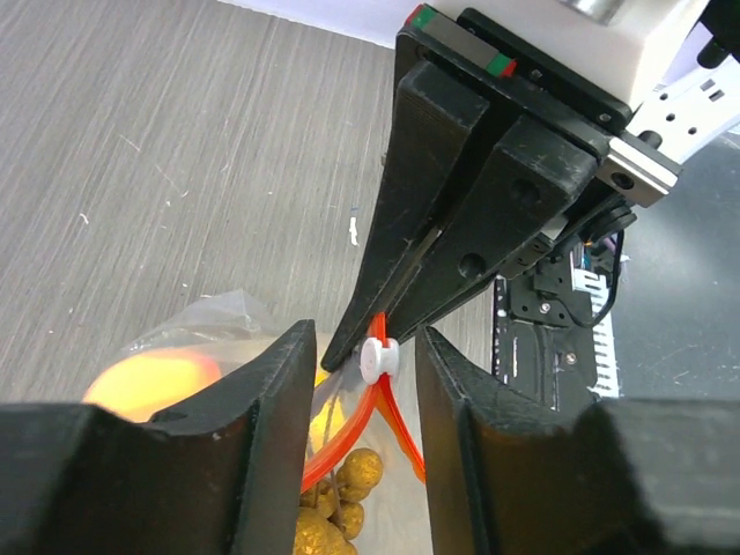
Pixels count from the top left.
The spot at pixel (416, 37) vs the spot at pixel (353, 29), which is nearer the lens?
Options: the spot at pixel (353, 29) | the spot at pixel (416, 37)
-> the spot at pixel (416, 37)
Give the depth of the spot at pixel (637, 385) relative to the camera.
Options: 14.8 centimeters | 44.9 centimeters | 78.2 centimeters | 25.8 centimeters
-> 44.9 centimeters
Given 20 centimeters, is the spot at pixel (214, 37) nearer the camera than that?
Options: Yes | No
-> No
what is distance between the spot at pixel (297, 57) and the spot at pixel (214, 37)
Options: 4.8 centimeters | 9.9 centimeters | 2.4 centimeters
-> 9.9 centimeters
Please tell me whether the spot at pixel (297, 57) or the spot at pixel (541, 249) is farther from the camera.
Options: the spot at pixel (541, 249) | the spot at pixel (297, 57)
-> the spot at pixel (297, 57)
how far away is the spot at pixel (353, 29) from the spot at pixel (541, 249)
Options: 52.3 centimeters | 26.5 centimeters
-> 52.3 centimeters
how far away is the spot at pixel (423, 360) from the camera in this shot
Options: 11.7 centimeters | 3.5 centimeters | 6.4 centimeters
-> 11.7 centimeters
